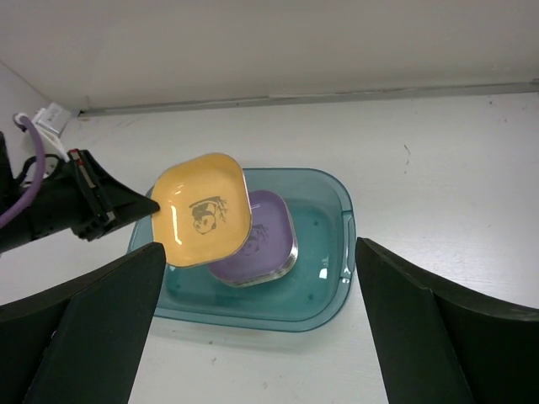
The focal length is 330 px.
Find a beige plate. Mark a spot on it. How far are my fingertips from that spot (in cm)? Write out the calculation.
Where the fingertips would meet: at (259, 247), depth ≈ 14.9 cm
Beige plate: at (200, 225), depth ≈ 45.2 cm
Ahead = object depth − fingertip depth = 45.2 − 14.9 = 30.3 cm
Right of the fingertips ≈ -9.0 cm
Down from the fingertips ≈ 0.9 cm
Straight-line distance = √(ahead² + right² + down²) = √(30.3² + (-9.0)² + 0.9²) = 31.6 cm
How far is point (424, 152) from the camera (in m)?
0.589
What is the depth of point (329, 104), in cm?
68.9
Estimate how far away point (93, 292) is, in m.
0.091
